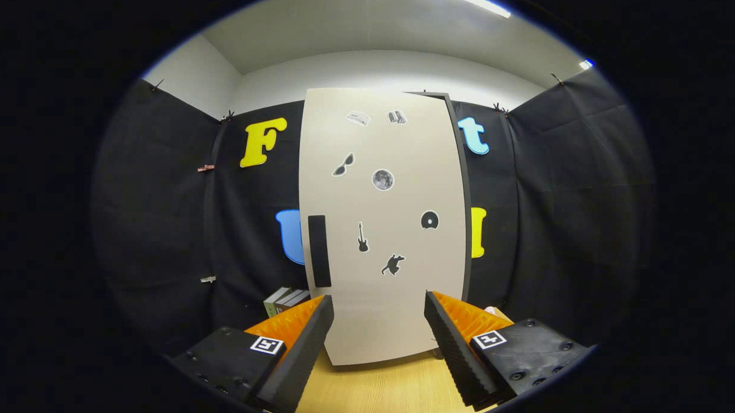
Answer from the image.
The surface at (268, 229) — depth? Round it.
Estimated at 0.79 m.
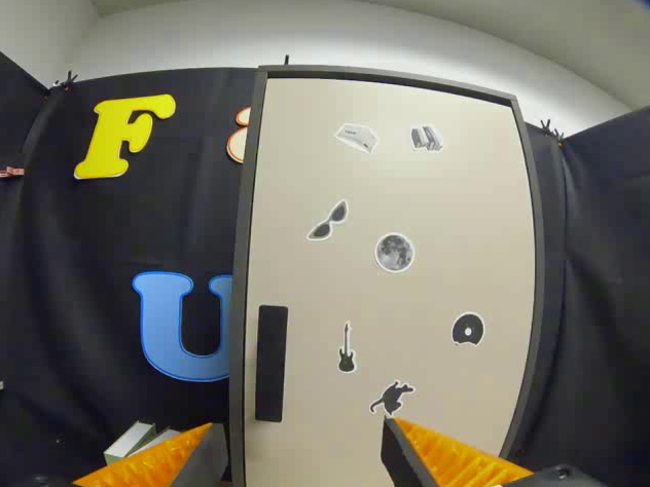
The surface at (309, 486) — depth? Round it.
Estimated at 0.32 m.
